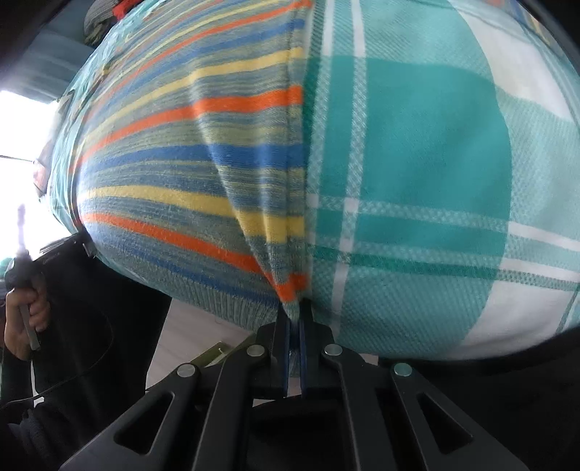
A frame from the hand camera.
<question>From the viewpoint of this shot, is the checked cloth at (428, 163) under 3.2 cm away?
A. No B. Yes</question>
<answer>A. No</answer>
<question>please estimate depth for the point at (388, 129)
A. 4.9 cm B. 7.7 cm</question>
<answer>B. 7.7 cm</answer>
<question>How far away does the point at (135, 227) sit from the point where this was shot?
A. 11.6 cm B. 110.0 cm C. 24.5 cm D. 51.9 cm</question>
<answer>A. 11.6 cm</answer>
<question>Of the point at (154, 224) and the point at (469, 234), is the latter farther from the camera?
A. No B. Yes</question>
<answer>A. No</answer>
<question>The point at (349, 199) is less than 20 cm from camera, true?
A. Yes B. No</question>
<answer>A. Yes</answer>
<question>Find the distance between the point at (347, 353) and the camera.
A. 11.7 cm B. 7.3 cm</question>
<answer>B. 7.3 cm</answer>
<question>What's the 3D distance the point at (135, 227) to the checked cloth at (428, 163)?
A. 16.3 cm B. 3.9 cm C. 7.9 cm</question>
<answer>A. 16.3 cm</answer>
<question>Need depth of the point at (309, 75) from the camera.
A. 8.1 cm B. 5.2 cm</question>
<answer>A. 8.1 cm</answer>
